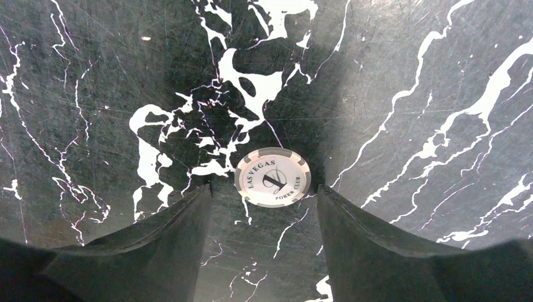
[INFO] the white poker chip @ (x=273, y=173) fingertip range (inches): 0.5
